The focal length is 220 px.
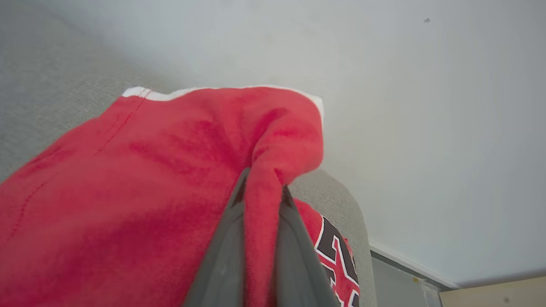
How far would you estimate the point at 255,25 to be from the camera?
0.334 metres

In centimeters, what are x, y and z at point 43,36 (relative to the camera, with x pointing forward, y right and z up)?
(21.0, -22.3, 11.4)

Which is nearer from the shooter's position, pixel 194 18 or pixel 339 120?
pixel 194 18

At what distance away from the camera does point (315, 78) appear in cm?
36.9

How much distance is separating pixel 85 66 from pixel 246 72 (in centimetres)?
22.1

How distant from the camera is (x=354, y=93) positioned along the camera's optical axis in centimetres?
37.4

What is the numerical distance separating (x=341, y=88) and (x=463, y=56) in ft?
0.545

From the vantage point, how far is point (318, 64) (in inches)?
13.95

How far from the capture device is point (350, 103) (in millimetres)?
385

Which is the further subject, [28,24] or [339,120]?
[339,120]

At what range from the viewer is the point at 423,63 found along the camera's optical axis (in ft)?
1.080

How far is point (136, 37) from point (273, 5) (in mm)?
231

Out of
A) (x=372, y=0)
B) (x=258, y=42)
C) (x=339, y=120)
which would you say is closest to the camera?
(x=372, y=0)

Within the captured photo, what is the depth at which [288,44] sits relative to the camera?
13.48 inches

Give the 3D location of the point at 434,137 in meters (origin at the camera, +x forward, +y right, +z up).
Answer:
(0.400, 0.285, 0.029)

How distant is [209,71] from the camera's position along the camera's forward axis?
1.276 feet

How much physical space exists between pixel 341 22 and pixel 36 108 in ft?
1.123

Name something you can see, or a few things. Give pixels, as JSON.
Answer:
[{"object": "black numeral", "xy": [328, 242]}, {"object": "garment", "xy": [137, 191]}, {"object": "red jersey", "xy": [310, 216]}]
